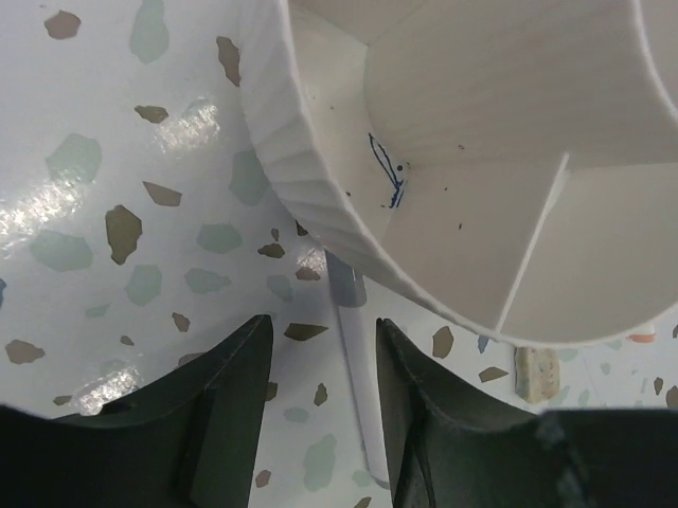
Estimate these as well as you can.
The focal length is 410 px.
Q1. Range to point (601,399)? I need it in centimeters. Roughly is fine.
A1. Close to 25 cm.

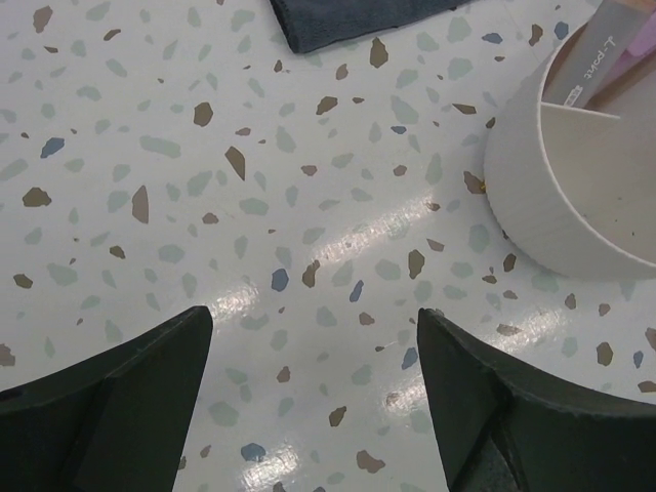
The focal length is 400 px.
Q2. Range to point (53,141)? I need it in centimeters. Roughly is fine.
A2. Close to 28 cm.

